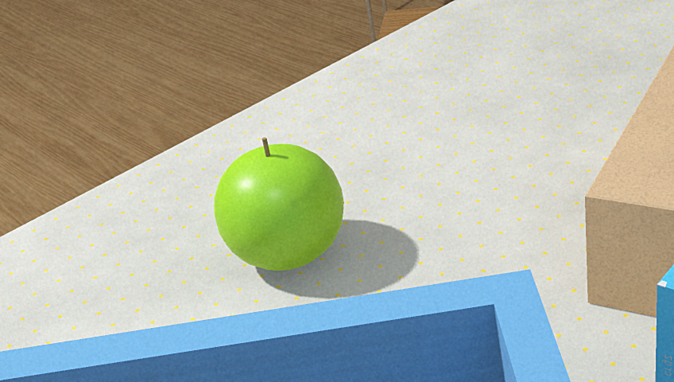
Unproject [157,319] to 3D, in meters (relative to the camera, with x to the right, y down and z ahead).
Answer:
(-0.091, 0.065, 0.530)

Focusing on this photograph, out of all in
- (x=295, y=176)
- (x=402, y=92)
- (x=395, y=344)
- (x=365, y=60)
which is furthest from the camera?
(x=365, y=60)

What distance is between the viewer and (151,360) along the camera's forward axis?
24.0 centimetres

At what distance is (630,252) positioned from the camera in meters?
0.462

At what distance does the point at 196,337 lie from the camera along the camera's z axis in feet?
0.797

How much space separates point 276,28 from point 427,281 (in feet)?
6.328

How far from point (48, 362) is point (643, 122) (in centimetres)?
34.3

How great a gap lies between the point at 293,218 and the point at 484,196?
12.4 cm

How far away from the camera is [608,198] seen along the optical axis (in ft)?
1.486

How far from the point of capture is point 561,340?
0.472 m

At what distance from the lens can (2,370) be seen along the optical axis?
0.243m

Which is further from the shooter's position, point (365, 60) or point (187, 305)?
point (365, 60)

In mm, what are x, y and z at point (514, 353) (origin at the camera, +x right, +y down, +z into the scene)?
(38, 35, 222)

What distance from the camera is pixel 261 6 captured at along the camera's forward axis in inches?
99.20

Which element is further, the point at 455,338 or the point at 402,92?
the point at 402,92

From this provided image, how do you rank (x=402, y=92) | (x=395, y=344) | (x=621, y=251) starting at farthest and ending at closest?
(x=402, y=92), (x=621, y=251), (x=395, y=344)

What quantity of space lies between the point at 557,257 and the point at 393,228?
3.63 inches

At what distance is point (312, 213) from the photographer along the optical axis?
20.30 inches

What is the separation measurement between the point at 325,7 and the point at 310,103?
5.871 ft

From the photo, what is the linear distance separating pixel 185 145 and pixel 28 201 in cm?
130.3

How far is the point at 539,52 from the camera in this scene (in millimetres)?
717

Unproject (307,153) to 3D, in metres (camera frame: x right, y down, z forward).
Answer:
(-0.015, -0.019, 0.533)
